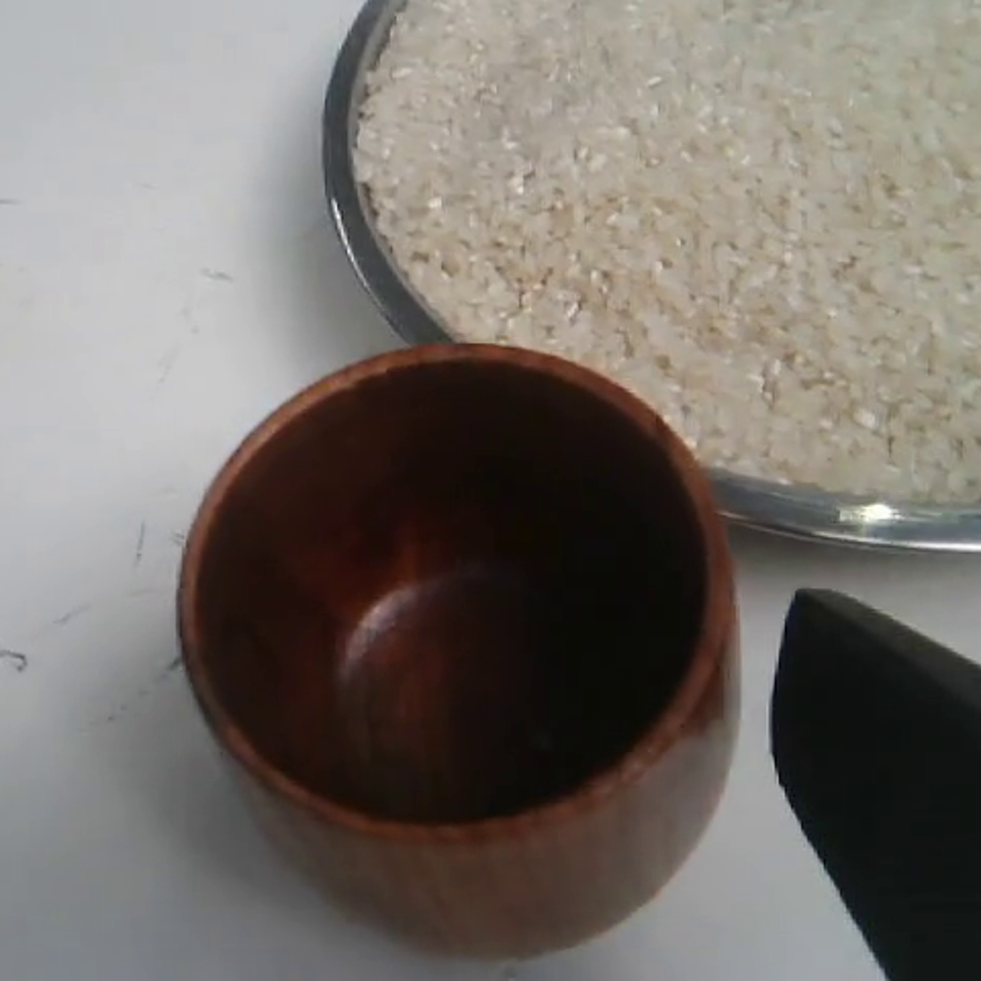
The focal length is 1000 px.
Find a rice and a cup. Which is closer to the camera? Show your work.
Rice: at (732, 205), depth ≈ 19.4 cm
Cup: at (456, 601), depth ≈ 17.3 cm
Depths: 17.3 < 19.4
Closer: cup
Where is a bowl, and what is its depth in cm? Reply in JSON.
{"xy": [787, 509], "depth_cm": 16.0}
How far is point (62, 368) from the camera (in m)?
0.254
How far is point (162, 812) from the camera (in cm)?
18.8
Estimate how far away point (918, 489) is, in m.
0.162
